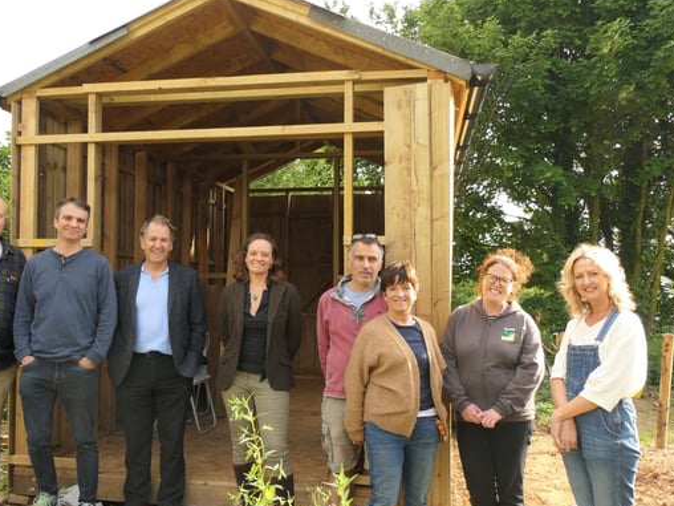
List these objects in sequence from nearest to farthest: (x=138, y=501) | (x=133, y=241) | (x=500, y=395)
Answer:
(x=500, y=395) → (x=138, y=501) → (x=133, y=241)

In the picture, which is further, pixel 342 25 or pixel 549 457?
pixel 549 457

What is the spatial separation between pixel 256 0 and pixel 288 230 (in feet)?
18.5

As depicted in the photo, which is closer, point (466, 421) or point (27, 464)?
point (466, 421)

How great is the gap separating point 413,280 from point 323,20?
6.17ft

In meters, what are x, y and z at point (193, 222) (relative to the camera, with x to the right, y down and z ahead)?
(-1.78, -0.38, 7.33)

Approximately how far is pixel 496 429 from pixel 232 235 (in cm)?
507

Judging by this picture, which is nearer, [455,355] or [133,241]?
[455,355]

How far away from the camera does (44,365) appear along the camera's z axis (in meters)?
3.41

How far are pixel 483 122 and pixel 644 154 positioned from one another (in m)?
3.42

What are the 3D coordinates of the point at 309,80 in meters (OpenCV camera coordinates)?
(-0.18, -1.11, 3.92)

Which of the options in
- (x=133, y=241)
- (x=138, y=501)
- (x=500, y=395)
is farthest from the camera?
(x=133, y=241)

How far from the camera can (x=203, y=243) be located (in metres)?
7.61

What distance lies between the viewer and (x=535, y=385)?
10.3 ft

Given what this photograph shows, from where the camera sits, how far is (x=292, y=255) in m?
9.43

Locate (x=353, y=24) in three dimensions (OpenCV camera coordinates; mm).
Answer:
(100, -1435, 3845)

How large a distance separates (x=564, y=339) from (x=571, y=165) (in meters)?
12.0

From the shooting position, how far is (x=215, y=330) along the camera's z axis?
5977 millimetres

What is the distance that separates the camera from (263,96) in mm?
4095

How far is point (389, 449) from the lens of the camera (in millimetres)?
2967

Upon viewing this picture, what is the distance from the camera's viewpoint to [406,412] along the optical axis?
2.90m

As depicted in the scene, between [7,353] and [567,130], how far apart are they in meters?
12.6

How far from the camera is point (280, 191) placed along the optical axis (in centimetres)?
959
